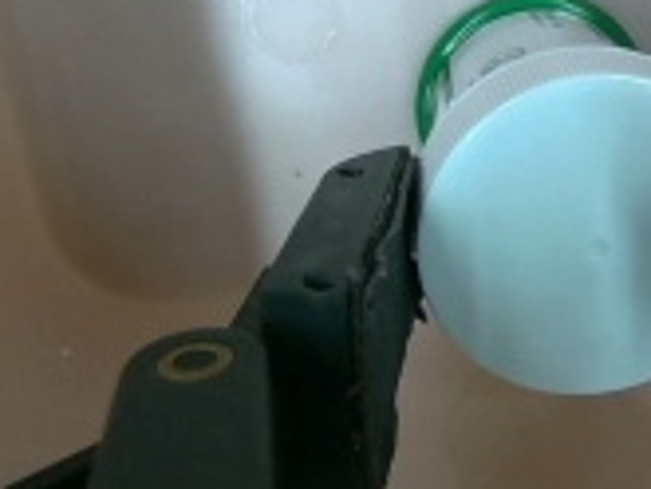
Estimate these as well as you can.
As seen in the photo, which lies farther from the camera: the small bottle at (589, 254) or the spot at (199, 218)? the spot at (199, 218)
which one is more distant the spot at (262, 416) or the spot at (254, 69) the spot at (254, 69)
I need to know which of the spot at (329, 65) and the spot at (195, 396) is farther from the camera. the spot at (329, 65)
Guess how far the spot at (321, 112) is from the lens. 144 millimeters
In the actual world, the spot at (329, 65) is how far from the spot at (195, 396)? 83 millimeters
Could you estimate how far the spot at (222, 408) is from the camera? 67 millimeters
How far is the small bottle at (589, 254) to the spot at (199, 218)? 92 millimeters
